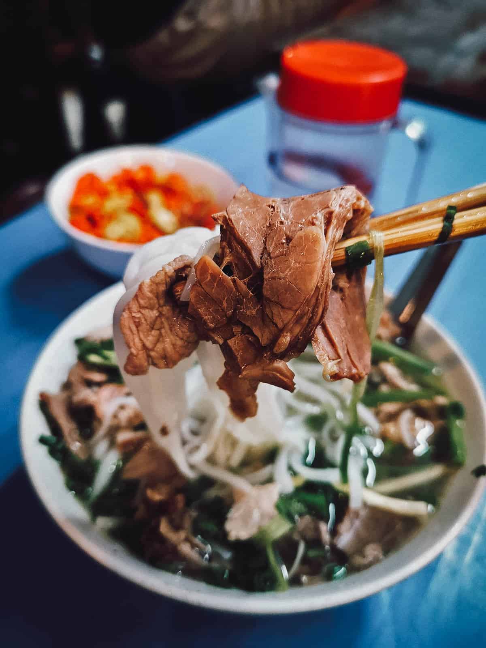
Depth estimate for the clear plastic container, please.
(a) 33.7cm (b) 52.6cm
(b)

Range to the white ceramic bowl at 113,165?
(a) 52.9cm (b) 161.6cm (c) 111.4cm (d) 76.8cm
(a)

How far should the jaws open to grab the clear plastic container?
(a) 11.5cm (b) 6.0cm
(a)

